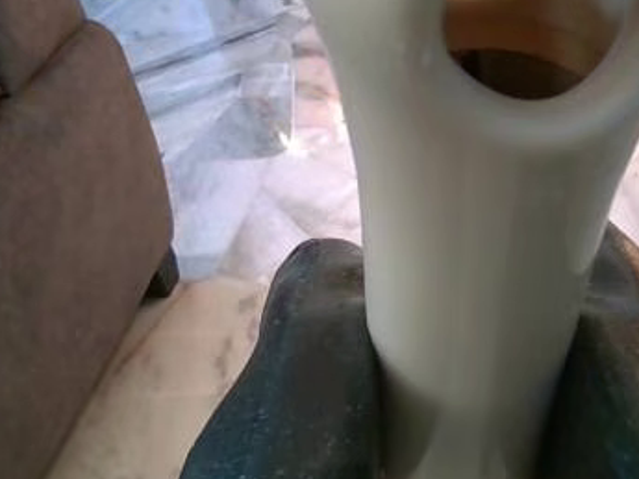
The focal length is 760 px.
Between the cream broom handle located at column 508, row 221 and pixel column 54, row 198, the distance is 92cm.
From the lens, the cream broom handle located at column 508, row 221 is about 6cm away.
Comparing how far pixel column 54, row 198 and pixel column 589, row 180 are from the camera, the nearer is pixel column 589, row 180.
